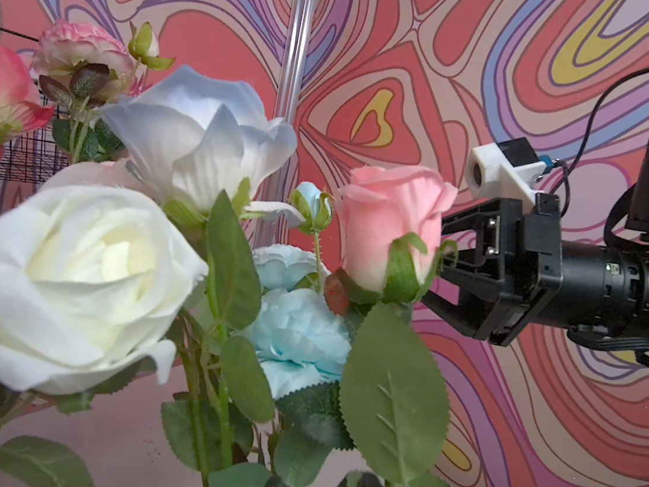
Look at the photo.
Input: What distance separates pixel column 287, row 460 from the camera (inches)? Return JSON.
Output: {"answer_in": 7.0}
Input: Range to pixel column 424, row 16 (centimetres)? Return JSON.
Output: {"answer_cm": 69.1}
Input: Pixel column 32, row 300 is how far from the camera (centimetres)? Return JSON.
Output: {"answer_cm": 8.5}
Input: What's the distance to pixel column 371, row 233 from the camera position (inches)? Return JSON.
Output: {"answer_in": 6.3}
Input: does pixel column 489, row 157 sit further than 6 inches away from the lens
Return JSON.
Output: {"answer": true}
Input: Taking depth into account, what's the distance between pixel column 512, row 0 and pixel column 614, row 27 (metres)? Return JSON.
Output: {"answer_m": 0.141}
